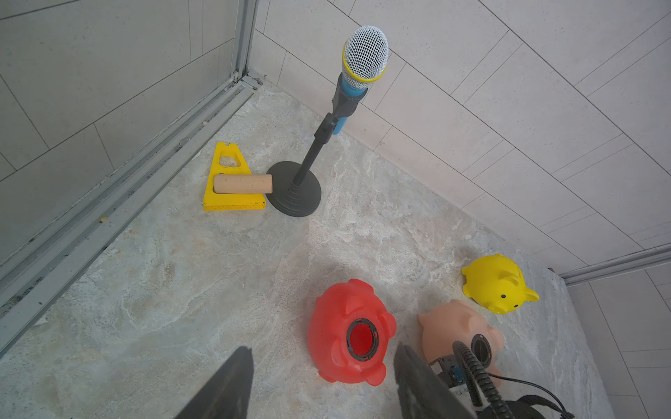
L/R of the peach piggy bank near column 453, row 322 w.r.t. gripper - Right
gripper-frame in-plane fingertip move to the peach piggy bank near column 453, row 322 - Right: 200 mm; down: 210 mm
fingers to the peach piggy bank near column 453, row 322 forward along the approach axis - 196 mm
